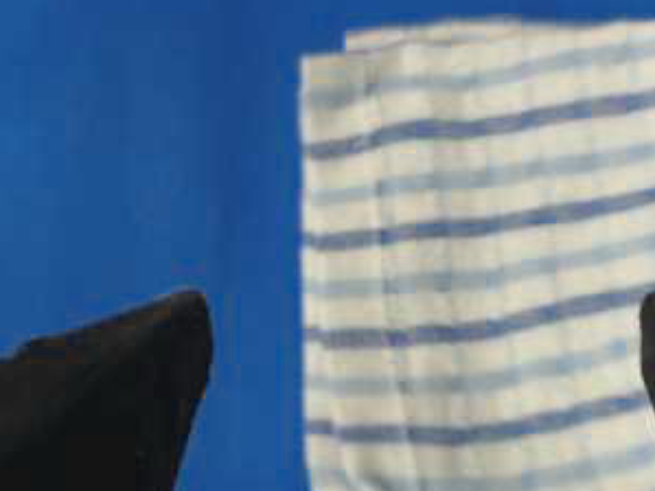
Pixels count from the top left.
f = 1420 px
In camera coordinates, the point at 610,312 has a depth of 33.3 cm.
Judging by eye, the point at 384,128 is 36.3 cm from the camera.
The distance separating the point at 384,128 and the point at 345,215 is roughly 2.5 cm.
The point at 292,294 lies at roughly 35.3 cm from the camera.
The 3D distance between the point at 461,136 and the point at 292,294 comes to 5.9 cm.
The depth of the point at 461,136 is 36.0 cm.
Seen from the camera, the point at 207,25 lies at a depth of 39.7 cm.
The photo places the point at 327,463 at a depth of 32.9 cm.
